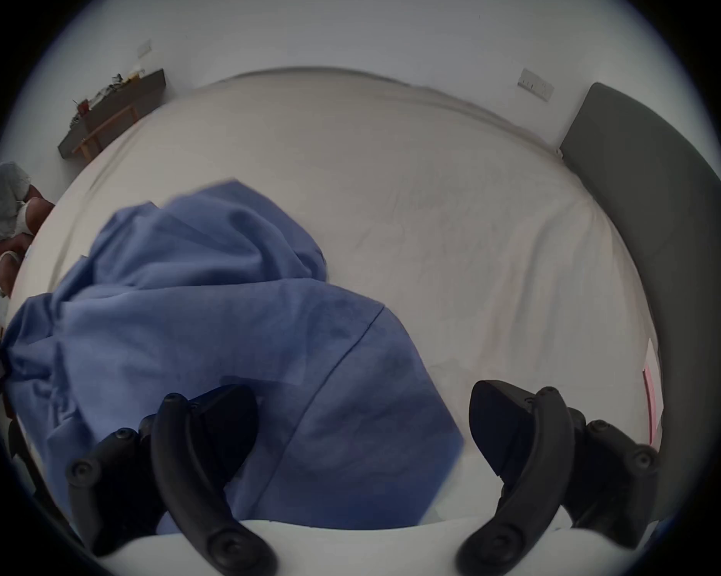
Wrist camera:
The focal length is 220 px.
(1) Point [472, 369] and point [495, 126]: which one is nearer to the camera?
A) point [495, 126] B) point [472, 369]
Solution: B
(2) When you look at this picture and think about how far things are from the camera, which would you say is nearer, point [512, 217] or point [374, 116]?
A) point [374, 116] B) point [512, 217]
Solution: B
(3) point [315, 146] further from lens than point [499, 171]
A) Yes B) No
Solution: B
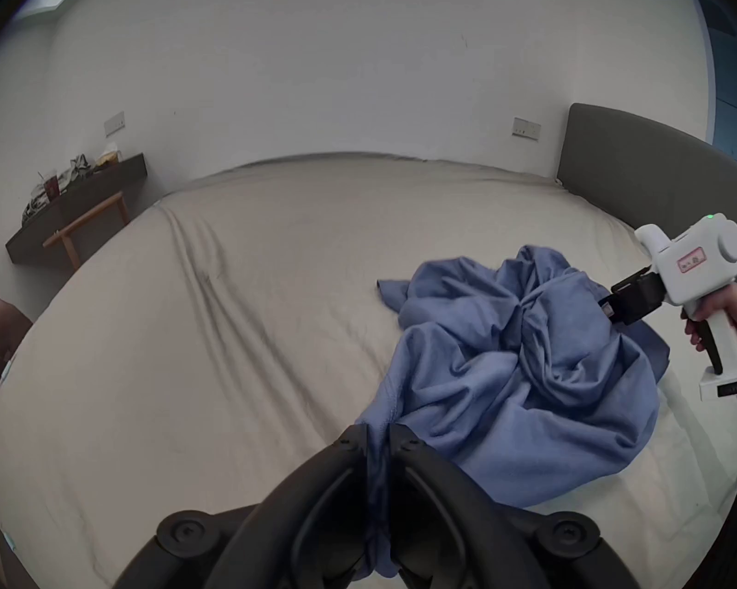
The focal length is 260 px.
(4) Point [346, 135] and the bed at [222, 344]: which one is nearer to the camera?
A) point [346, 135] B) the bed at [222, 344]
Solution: B
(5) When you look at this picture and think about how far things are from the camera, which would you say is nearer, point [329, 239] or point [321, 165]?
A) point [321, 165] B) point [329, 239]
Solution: B
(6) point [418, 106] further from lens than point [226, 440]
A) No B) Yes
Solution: B
